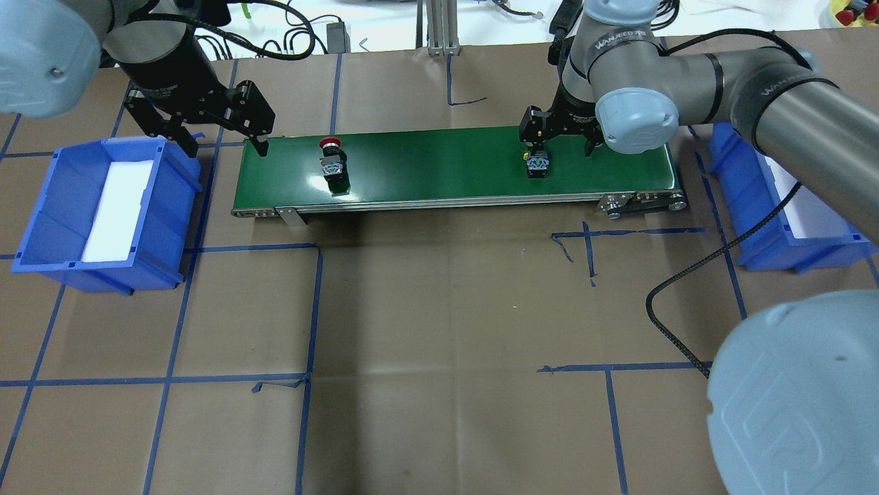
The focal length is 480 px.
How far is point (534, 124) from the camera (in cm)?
72.7
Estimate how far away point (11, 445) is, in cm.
77.4
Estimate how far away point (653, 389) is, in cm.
75.8
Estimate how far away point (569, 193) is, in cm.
83.8
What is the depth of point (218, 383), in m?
0.801
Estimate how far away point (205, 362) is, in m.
0.815
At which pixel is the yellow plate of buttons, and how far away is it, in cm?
(848, 13), 112.5 cm
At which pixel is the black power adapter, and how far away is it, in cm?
(338, 40), 120.9 cm
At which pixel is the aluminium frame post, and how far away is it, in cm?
(442, 20), 98.7 cm
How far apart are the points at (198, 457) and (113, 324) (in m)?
0.298
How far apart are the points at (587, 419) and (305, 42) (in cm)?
108.3
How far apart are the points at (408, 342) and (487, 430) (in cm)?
18.9
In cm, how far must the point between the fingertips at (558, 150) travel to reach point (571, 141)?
7.5
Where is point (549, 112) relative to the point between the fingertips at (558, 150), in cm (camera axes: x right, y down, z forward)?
-3.6, -4.0, -9.0
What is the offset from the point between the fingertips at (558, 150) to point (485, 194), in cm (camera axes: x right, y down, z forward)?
-12.2, 7.1, 3.1
